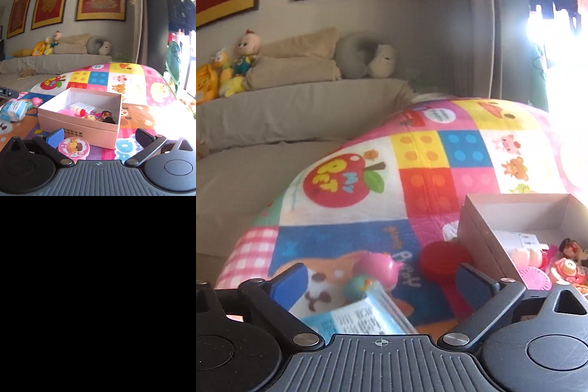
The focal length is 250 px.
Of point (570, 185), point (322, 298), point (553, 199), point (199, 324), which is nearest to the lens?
point (199, 324)

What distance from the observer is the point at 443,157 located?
47.5cm

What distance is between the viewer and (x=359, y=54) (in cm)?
110.5

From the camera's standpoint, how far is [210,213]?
590 millimetres

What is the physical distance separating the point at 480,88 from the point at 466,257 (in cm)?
73.5

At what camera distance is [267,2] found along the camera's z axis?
99.3 cm

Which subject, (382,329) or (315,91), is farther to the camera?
(315,91)

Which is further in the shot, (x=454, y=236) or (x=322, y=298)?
(x=454, y=236)

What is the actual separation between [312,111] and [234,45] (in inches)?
28.33

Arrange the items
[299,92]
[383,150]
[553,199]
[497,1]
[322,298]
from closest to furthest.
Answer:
[322,298]
[553,199]
[383,150]
[497,1]
[299,92]

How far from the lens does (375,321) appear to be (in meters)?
0.181

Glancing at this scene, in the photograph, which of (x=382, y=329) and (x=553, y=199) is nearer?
(x=382, y=329)

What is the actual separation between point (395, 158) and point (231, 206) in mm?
488

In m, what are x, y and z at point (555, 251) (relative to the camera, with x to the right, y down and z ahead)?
(0.235, 0.077, 0.303)

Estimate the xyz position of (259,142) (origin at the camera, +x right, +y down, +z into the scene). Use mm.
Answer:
(-645, -266, 1110)

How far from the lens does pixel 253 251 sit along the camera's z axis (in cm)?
30.3

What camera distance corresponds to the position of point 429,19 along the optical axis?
1.125 meters

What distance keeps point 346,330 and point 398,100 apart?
40.84 inches

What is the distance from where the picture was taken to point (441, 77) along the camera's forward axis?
1.201 meters

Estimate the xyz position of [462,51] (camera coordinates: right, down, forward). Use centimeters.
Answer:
(29.1, -59.0, 89.1)

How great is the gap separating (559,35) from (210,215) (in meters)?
2.895

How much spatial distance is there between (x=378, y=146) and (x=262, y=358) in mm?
453

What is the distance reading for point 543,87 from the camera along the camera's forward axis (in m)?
1.255
